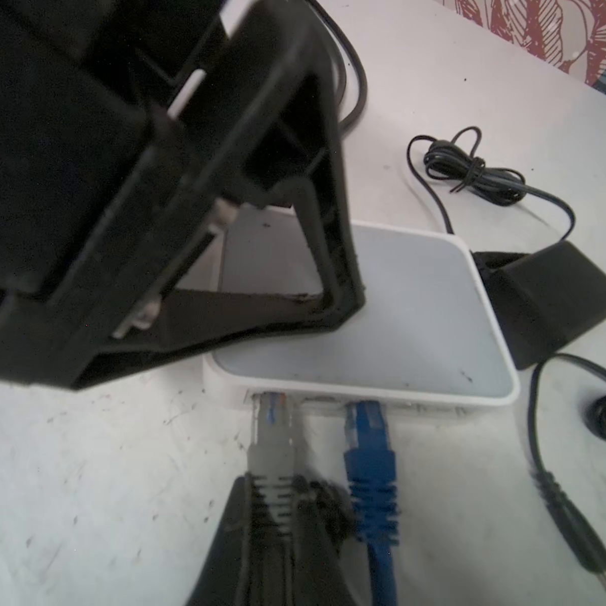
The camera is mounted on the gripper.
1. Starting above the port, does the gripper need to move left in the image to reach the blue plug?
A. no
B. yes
A.
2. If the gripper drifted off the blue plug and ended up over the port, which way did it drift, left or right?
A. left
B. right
A.
